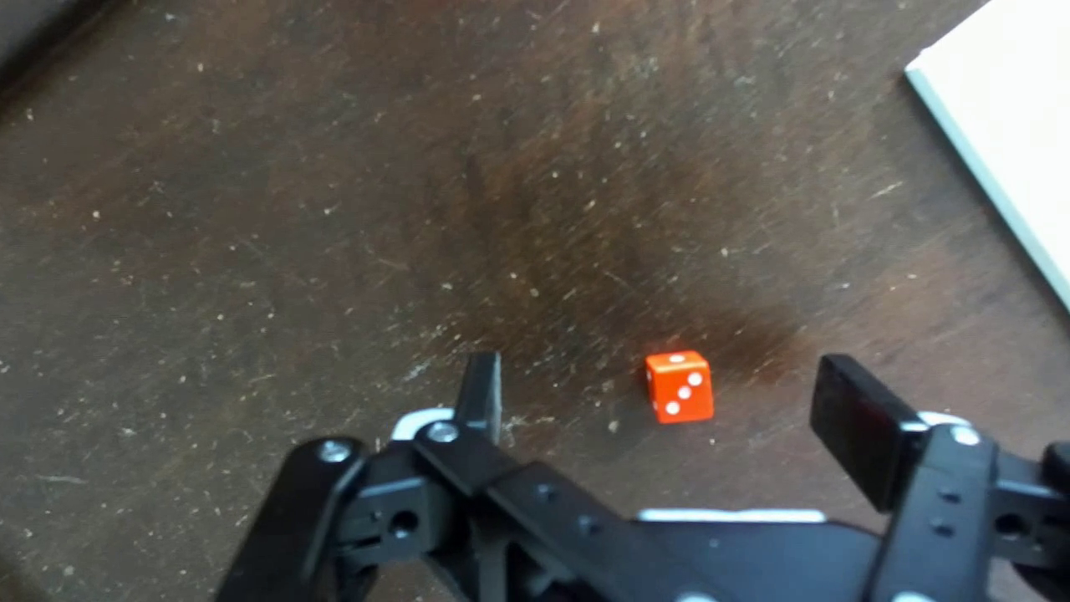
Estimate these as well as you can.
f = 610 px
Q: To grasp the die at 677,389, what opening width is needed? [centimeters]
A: 1.7
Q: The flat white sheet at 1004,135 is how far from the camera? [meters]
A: 0.167
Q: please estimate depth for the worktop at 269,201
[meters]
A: 0.173
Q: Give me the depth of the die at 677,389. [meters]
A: 0.166
